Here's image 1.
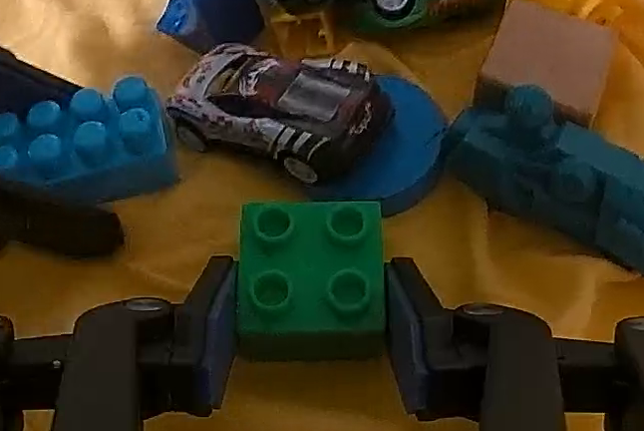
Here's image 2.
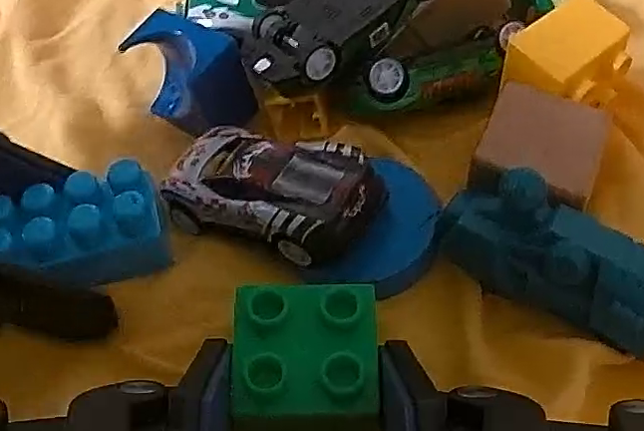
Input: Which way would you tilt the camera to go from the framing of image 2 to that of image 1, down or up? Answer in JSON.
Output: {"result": "down"}
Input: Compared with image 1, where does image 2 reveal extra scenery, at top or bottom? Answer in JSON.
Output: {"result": "top"}
